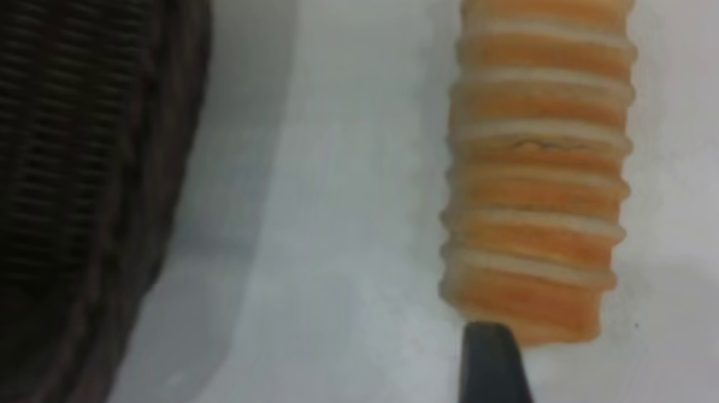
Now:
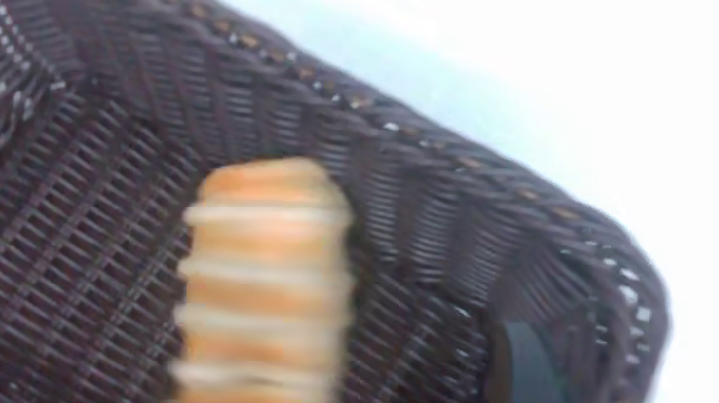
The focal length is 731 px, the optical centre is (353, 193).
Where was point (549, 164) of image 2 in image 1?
out of view
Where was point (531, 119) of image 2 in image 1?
out of view
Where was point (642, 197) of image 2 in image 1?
out of view
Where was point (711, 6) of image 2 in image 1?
out of view
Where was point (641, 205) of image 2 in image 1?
out of view
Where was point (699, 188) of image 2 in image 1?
out of view
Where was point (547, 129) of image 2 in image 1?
out of view
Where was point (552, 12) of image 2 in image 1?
out of view
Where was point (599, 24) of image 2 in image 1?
out of view
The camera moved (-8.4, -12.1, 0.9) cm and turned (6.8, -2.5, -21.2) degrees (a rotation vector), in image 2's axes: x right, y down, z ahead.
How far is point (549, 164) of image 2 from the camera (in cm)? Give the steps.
Match in image 1: out of view, so can't triangulate
Estimated depth ≈ 33.4 cm
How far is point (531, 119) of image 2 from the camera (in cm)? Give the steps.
Match in image 1: out of view, so can't triangulate
Estimated depth ≈ 34.1 cm
